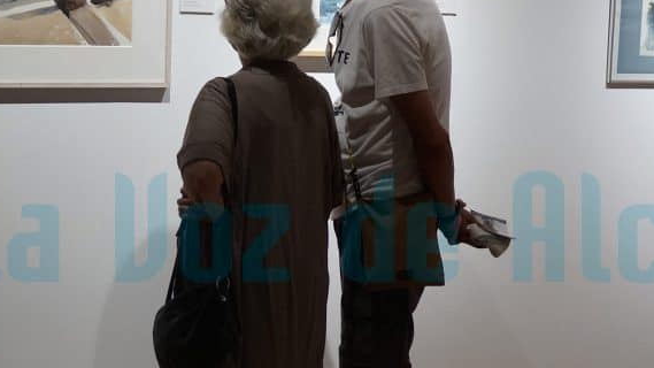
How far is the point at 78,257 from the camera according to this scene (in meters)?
4.00

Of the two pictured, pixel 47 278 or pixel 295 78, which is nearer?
pixel 295 78

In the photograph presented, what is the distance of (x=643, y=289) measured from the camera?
4.79 metres

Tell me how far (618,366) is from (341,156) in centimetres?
168

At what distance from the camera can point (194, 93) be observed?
4.07m

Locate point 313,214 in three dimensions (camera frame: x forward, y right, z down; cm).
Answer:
(330, -3, 7)

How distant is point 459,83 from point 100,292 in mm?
1315

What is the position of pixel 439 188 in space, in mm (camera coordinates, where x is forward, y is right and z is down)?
(3544, 288, 11)

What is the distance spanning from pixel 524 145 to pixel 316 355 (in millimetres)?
1439

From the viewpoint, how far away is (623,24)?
15.1ft

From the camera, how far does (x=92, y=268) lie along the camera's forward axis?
402 cm

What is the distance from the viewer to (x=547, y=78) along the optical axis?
4.54 meters

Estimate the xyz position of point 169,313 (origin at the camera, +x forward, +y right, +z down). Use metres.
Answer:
(3.17, -0.36, 0.30)

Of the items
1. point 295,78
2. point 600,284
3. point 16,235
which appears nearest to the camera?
point 295,78

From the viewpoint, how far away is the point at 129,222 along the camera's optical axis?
4039 mm

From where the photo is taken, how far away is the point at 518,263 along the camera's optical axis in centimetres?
460

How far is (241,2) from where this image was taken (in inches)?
126

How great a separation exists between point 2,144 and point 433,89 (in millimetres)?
1225

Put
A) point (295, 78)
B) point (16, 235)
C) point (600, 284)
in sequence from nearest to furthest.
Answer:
point (295, 78), point (16, 235), point (600, 284)

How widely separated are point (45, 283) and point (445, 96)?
4.20 ft

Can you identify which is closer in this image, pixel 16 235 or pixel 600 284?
pixel 16 235

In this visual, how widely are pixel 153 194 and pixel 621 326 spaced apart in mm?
1743
